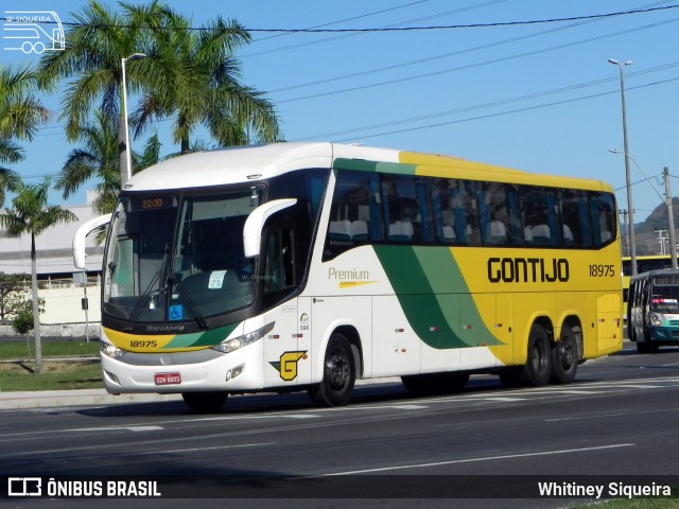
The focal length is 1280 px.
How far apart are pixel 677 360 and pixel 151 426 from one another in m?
21.2

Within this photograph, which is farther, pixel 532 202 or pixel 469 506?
pixel 532 202

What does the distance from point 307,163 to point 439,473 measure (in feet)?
28.5

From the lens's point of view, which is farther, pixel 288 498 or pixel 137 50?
pixel 137 50

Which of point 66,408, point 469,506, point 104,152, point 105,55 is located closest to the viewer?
point 469,506

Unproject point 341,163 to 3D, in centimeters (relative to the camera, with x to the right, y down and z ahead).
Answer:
(2, -142, 1995)

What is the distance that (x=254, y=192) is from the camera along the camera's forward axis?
1842 centimetres

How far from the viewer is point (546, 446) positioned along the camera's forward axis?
13.3 meters

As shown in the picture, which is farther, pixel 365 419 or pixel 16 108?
pixel 16 108

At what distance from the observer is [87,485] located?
35.2ft

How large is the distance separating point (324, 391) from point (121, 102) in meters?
17.1

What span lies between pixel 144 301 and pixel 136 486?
797cm

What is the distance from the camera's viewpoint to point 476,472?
37.4 ft

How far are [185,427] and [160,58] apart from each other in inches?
792

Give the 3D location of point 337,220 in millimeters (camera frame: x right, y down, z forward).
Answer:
(-24, -530, 19641)

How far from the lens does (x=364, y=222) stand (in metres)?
20.2

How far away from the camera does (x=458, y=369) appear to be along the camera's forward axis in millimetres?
22219

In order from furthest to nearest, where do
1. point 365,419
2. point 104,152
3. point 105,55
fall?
point 104,152, point 105,55, point 365,419

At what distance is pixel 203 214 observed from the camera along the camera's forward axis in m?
18.5

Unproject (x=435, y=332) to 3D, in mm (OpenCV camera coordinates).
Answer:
(1634, 1327, 21734)

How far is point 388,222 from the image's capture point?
67.8 feet

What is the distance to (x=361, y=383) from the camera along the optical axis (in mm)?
29734

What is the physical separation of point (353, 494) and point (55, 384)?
2240 centimetres
